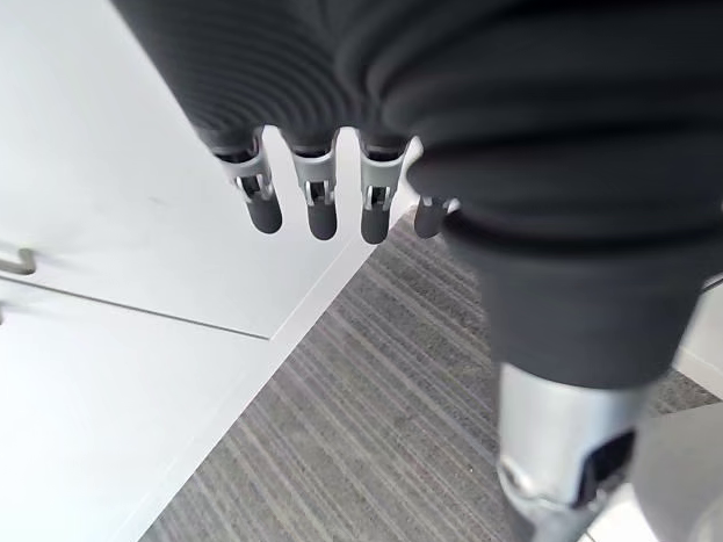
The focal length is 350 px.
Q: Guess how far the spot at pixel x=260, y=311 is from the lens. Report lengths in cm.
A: 65.6 cm
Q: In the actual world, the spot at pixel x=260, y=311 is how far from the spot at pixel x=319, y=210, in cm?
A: 52.0 cm
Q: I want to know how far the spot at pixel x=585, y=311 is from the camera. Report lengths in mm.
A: 59 mm
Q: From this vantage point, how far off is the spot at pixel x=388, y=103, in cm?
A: 6.6 cm
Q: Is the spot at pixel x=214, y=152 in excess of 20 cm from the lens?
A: No
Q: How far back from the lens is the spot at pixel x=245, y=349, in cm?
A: 69.2 cm
